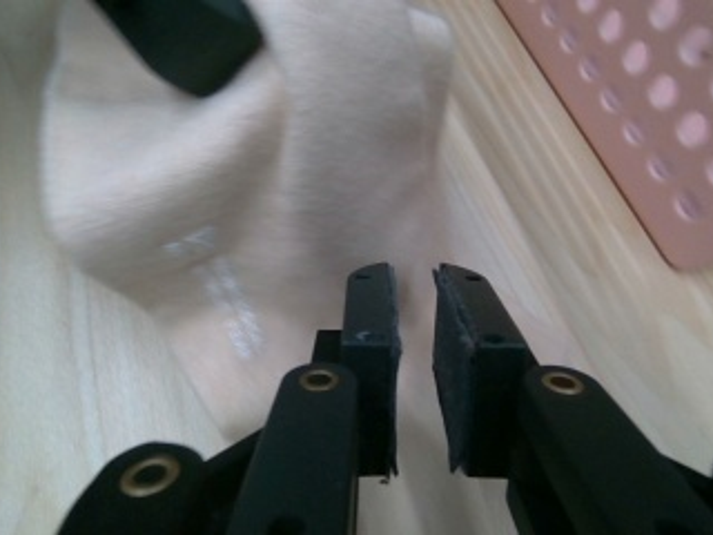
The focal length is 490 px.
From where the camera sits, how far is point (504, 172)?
0.172 metres

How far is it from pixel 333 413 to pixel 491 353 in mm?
25

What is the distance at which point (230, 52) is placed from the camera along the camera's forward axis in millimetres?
70

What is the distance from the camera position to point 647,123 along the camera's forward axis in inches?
5.79

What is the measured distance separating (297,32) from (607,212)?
130 millimetres

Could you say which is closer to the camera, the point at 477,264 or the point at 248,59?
the point at 248,59

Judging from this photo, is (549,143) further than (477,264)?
Yes

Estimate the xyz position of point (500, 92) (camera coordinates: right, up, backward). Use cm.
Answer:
(5.7, 6.9, -19.1)

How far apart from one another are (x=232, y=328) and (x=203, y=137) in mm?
44

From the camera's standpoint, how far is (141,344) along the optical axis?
0.138m

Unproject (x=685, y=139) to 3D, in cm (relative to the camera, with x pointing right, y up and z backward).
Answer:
(9.3, 3.6, -13.5)

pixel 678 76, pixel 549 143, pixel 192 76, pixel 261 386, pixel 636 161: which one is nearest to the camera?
pixel 192 76

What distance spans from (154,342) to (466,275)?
92mm

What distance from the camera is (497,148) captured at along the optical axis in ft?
0.581

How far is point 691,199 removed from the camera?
0.139 meters

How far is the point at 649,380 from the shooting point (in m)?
0.138

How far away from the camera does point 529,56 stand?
0.658 feet

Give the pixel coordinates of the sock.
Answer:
(272, 146)
